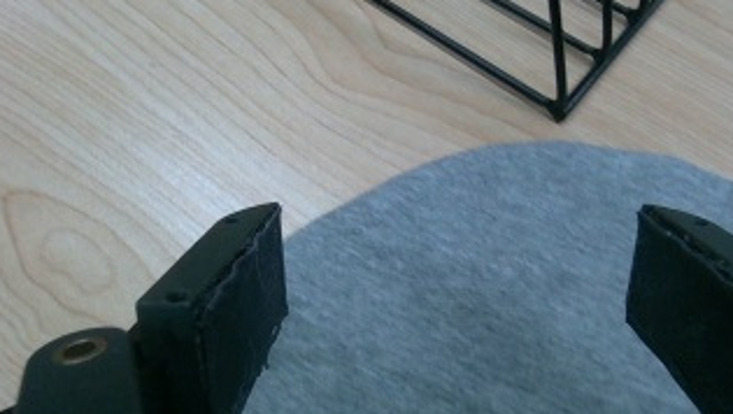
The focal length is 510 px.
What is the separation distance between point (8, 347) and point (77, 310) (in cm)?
1.7

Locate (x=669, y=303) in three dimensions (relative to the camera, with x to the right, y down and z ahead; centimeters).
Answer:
(5.0, 1.6, 8.0)

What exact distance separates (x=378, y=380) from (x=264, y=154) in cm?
7.8

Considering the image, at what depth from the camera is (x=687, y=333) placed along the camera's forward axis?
75 mm

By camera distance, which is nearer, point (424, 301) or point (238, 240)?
point (238, 240)

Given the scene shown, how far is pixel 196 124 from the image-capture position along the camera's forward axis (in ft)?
0.550

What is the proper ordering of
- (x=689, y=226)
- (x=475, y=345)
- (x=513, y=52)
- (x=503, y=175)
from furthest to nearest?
(x=513, y=52), (x=503, y=175), (x=475, y=345), (x=689, y=226)

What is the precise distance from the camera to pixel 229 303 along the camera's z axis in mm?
74

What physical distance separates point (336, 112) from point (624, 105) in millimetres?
102

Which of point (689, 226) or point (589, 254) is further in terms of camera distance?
point (589, 254)

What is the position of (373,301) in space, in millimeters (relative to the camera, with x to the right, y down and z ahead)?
(2, 25, 133)

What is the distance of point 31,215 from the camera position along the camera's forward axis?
0.152 metres

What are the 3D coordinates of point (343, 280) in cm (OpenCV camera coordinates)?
(-0.6, 1.9, 13.5)

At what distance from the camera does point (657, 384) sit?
4.86 inches

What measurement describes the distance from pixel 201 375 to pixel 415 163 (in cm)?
10.6

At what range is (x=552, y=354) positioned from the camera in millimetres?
127

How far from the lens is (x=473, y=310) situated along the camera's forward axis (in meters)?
0.133

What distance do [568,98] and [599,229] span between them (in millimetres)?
52

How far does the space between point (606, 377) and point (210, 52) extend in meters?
0.162

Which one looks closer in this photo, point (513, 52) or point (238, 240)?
point (238, 240)

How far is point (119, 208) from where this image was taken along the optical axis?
0.502 feet

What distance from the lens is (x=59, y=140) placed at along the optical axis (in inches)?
6.45

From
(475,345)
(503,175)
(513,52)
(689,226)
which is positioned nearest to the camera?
(689,226)
